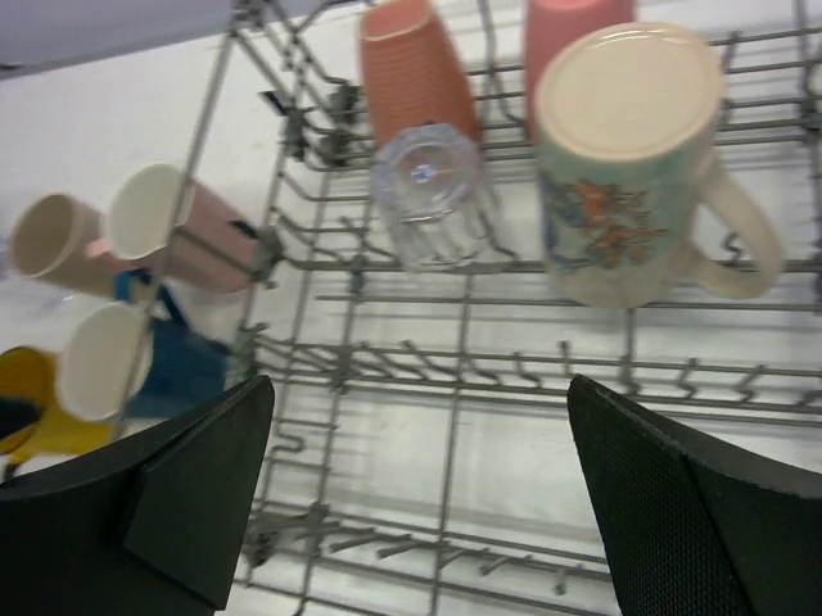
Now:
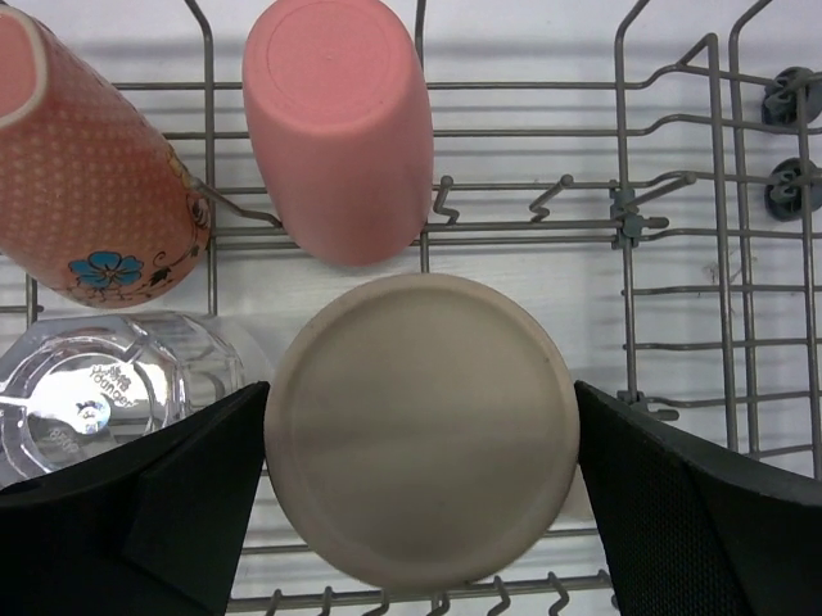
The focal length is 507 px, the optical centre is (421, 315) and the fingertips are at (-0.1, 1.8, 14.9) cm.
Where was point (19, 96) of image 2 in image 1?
[411, 23]
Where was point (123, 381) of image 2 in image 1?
[443, 159]
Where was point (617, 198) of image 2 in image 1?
[800, 103]
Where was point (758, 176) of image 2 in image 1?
out of view
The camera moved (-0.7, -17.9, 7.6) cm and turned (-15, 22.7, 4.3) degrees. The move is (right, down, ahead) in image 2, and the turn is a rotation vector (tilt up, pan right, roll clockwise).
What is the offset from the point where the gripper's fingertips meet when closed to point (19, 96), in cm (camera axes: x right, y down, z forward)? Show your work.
Match in image 1: (411, 23)
Lens distortion: small
With the camera's turn undone = (411, 23) rotated by (15, -22.7, -4.3) degrees = (128, -235)
Shift in y = -235 - 96 = -331 px
Pixels from centre = -235 - 315 = -550 px
Depth = (focal length · move down - pixels from centre · move ahead) / shift = (507 · (-17.9) - (-550) · 7.6) / (-331) = (-9075.3 - (-4180)) / (-331) = -4895.3 / (-331) = 14.8 cm
Right of the camera ≈ -11.9 cm
Down from the camera ≈ -6.5 cm
From the fingertips = (right, down, depth) - fingertips = (-11.9, -6.5, 14.8) - (-0.1, 1.8, 14.9) = (-11.8, -8.3, -0.1) cm
Between the fingers? no
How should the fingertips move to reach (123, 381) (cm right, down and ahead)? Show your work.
Match in image 1: (443, 159)
Lens distortion: small
With the camera's turn undone = (443, 159) rotated by (15, -22.7, -4.3) degrees = (201, -17)
Shift in y = -17 - 381 = -398 px
Pixels from centre = -17 - 315 = -332 px
Depth = (focal length · move down - pixels from centre · move ahead) / shift = (507 · (-17.9) - (-332) · 7.6) / (-398) = (-9075.3 - (-2523.2)) / (-398) = -6552.1 / (-398) = 16.5 cm
Right of the camera = (x - centre x) · depth / focal length = (123 - 421) · 16.5 / 507 = -9.7 cm
Down from the camera = (y - centre y) · depth / focal length = (381 - 315) · 16.5 / 507 = 2.1 cm
From the fingertips = (right, down, depth) - fingertips = (-9.7, 2.1, 16.5) - (-0.1, 1.8, 14.9) = (-9.6, 0.3, 1.6) cm
Between the fingers? no
